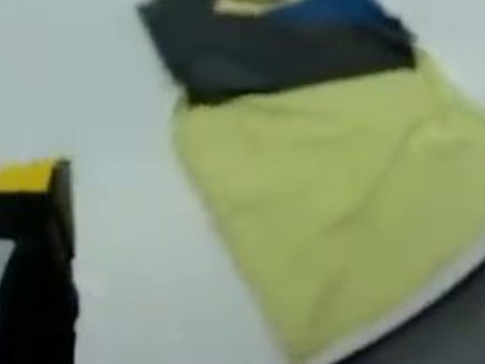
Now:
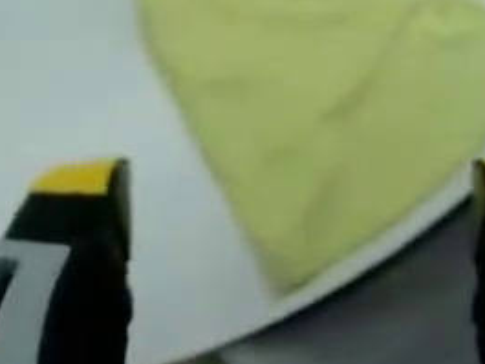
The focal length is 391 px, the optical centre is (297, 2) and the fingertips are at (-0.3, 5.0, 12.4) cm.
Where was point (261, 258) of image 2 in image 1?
[280, 334]
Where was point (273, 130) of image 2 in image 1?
[291, 237]
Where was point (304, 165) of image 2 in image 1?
[318, 264]
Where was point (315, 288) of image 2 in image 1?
[329, 354]
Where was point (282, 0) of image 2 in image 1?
[298, 124]
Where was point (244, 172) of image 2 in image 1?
[267, 271]
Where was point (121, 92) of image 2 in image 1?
[157, 206]
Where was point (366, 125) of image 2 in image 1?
[374, 228]
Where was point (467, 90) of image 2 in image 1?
[462, 193]
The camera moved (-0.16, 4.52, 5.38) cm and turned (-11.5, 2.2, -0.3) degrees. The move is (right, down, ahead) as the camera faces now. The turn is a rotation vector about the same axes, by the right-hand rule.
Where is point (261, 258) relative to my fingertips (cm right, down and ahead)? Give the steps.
Match in image 1: (280, 334)
Lens distortion: too large to triangulate
Estimated depth ≈ 18.2 cm
Right of the camera ≈ -2.0 cm
Down from the camera ≈ 14.3 cm
Offset = (right, down, depth) - fingertips = (-2.0, 14.3, 18.2) - (-0.3, 5.0, 12.4) = (-1.7, 9.3, 5.8) cm
Between the fingers? no
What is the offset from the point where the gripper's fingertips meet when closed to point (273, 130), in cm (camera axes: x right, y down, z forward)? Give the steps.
Match in image 1: (291, 237)
Lens distortion: too large to triangulate
Estimated depth ≈ 24.0 cm
Right of the camera ≈ -1.6 cm
Down from the camera ≈ 8.2 cm
Offset = (right, down, depth) - fingertips = (-1.6, 8.2, 24.0) - (-0.3, 5.0, 12.4) = (-1.3, 3.2, 11.6) cm
Between the fingers? no
